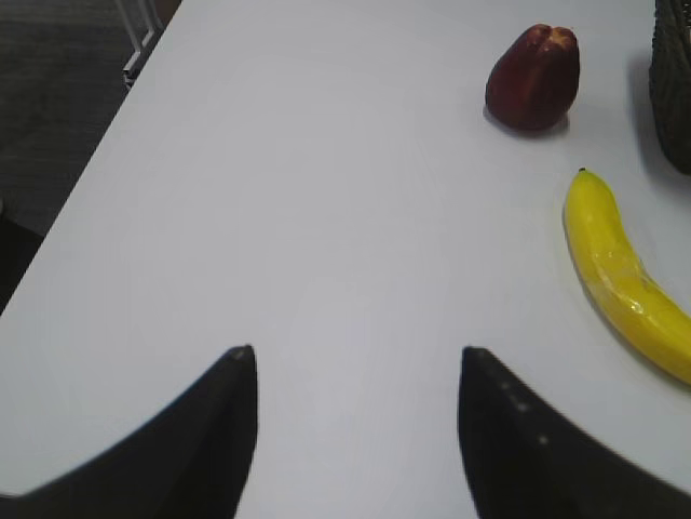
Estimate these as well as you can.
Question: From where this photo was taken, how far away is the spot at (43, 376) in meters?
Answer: 0.34 meters

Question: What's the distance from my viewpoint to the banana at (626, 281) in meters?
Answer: 0.33 meters

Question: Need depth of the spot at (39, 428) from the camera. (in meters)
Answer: 0.32 meters

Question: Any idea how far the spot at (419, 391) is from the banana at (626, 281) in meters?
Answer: 0.14 meters

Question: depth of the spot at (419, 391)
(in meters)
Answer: 0.32 meters

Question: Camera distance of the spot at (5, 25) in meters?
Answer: 2.33 meters

